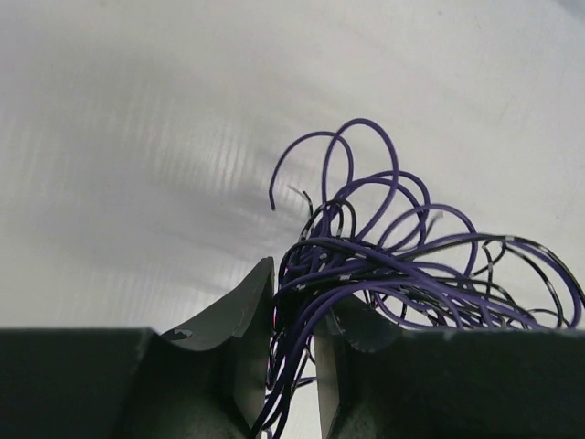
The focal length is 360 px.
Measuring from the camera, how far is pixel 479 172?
233mm

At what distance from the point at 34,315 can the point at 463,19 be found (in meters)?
0.276

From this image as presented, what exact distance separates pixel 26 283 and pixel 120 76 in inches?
4.01

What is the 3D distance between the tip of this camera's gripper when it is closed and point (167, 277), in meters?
0.070

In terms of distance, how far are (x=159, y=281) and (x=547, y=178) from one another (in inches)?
10.51

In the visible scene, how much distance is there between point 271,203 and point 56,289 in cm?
10.9

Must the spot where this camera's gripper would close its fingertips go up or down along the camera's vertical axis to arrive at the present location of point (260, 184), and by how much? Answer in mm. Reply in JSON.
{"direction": "up", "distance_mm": 38}

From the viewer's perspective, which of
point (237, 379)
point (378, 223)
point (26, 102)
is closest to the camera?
point (237, 379)

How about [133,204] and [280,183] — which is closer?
[133,204]

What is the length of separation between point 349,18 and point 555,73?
0.157m

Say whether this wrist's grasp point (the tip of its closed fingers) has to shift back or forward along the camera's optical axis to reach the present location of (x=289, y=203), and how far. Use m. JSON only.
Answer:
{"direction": "forward", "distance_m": 0.044}

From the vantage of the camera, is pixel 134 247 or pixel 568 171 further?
pixel 568 171

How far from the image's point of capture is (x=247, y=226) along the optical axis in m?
0.188

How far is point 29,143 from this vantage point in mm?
150

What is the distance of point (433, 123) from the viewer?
21.4 centimetres

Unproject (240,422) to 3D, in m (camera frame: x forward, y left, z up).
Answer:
(0.083, 0.013, -0.046)

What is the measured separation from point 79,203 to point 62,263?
29 millimetres

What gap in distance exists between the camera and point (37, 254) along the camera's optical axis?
0.523ft

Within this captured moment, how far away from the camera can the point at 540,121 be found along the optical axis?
9.55 inches

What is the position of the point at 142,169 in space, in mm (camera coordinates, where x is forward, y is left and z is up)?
(167, 71, 26)

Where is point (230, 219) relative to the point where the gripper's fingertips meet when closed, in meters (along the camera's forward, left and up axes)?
(0.035, 0.031, 0.020)

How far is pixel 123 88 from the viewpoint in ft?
0.518

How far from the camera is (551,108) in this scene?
24.4cm

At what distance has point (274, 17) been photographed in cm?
17.3

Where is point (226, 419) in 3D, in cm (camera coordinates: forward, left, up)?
(7.1, 1.4, -3.9)

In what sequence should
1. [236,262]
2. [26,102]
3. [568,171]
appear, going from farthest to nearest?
[568,171], [236,262], [26,102]

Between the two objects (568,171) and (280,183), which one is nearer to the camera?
(280,183)
